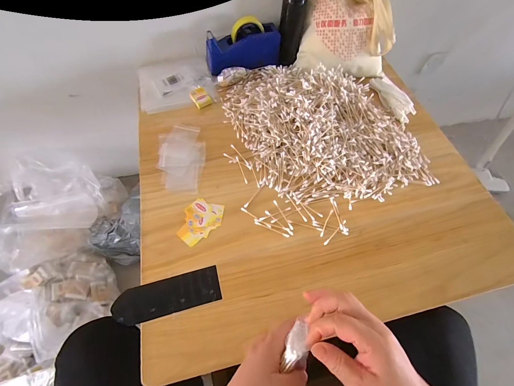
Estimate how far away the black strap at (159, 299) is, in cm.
44.7
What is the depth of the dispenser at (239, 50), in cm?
70.9
